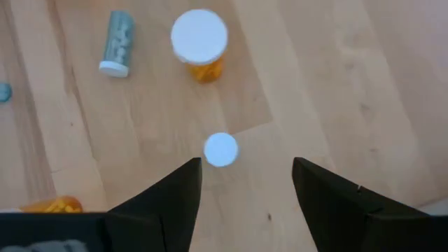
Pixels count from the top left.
Operator: what is distance of the small pale blue bottle at (222,150) to the camera
[centimetres]
Robot: approx. 17.5 cm
Operator: distance from camera to the orange bottle at (201,41), in centimetres?
Robot: approx. 17.8 cm
Operator: I'd like to know the width of the small pale blue bottle at (222,150). [centimetres]
Robot: approx. 2.6 cm
